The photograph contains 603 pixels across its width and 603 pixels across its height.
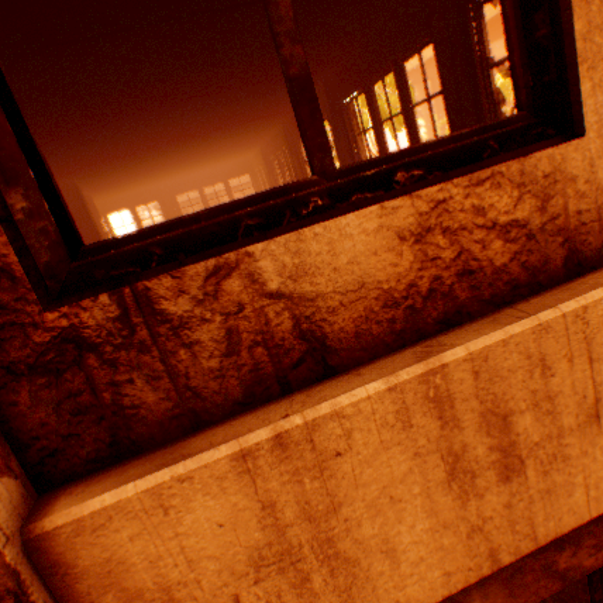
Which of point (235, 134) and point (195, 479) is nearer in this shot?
point (195, 479)

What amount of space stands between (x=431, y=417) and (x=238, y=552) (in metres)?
0.54

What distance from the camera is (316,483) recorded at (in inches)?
40.1

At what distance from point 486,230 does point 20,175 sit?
1070mm

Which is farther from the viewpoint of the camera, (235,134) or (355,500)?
(235,134)

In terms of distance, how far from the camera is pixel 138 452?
1.05 metres

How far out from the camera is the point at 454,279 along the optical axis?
1162mm

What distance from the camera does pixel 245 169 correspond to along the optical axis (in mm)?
25014

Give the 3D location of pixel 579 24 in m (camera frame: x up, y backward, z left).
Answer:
(0.69, -1.12, -0.70)

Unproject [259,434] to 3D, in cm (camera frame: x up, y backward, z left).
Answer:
(-29, -98, 9)

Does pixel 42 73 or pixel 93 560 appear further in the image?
pixel 42 73

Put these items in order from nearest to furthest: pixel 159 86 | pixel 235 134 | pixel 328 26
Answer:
1. pixel 328 26
2. pixel 159 86
3. pixel 235 134

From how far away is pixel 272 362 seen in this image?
1.09m

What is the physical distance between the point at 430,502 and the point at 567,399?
458 millimetres

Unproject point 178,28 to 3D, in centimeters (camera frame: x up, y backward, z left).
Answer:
(323, -565, 145)

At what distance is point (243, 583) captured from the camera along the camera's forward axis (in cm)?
102

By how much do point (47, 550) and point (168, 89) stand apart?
832cm

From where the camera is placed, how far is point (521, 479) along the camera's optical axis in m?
1.16

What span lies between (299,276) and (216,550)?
0.64 metres

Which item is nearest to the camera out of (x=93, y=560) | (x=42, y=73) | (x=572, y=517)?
(x=93, y=560)

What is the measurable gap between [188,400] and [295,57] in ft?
2.72

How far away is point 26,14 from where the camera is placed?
4.39 m

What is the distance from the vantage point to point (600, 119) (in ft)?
3.88
